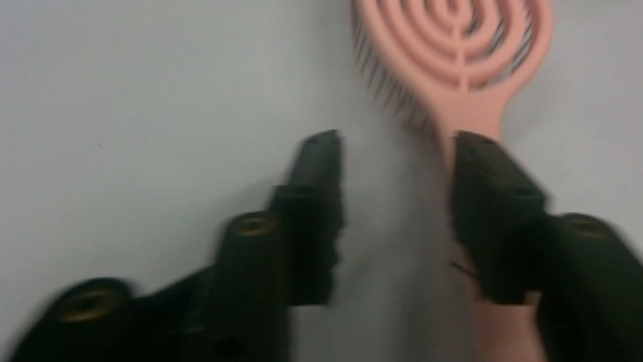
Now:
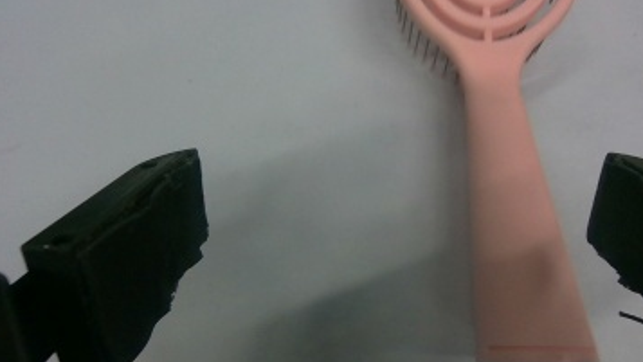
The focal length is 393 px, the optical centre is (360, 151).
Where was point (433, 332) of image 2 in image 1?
out of view
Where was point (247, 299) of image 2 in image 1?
out of view
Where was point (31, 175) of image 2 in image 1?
out of view
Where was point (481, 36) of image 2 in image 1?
[457, 83]
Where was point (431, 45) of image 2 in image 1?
[401, 94]
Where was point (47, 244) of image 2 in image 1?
on the gripper
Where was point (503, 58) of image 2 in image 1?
[482, 106]
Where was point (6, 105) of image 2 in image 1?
out of view
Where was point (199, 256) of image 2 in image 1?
on the gripper
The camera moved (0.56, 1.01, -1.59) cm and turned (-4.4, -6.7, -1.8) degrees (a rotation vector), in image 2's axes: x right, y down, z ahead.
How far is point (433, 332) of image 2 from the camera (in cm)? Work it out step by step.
Same point in image 1: out of view, so can't triangulate
Estimated depth ≈ 13.1 cm
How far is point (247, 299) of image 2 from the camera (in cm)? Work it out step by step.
Same point in image 1: out of view, so can't triangulate
Estimated depth ≈ 13.8 cm
